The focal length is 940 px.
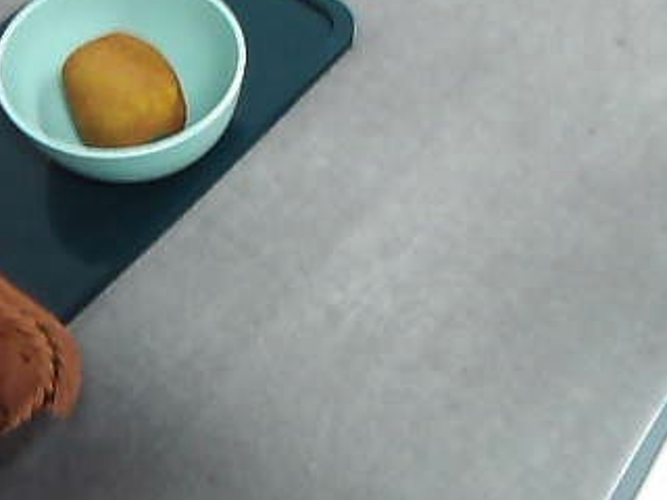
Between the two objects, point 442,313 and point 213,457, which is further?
point 442,313

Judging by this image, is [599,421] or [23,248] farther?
[23,248]

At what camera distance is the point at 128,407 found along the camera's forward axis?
0.447m

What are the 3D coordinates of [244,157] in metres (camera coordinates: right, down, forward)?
(-0.048, -0.051, 0.521)

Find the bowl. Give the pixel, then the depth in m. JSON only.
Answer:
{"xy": [30, 111], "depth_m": 0.493}

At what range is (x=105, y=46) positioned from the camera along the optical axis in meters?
0.492

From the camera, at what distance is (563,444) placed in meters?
0.438

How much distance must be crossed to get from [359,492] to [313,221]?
144 millimetres

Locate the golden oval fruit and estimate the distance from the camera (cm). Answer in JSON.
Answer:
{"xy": [124, 90], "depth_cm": 47.7}

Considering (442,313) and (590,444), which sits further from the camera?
(442,313)

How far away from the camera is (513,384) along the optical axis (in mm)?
453

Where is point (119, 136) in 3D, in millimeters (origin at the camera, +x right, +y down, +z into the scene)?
(-106, -57, 478)

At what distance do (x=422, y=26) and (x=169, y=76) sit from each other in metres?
0.167

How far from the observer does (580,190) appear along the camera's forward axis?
51.1 centimetres

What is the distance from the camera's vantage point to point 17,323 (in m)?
0.394

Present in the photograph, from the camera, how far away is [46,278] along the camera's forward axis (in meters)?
0.478

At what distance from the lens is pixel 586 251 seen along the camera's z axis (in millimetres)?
491

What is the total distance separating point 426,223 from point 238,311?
0.108 m

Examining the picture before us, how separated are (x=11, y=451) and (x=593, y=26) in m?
0.528
